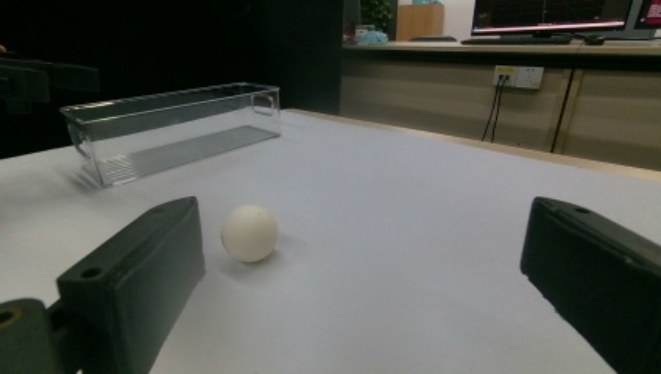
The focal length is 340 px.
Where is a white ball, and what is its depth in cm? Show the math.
Position in the image: (248, 231)
Opposite edges: (250, 204), (250, 261)
Apparent size = 261 - 204 = 57 px
Real size ~ 3.8 cm
Distance from the camera = focal length * real size / apparent size = 340 * 3.8 / 57 = 22.7 cm
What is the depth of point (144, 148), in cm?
37.2
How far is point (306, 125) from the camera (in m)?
0.57
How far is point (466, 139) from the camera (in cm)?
53.9
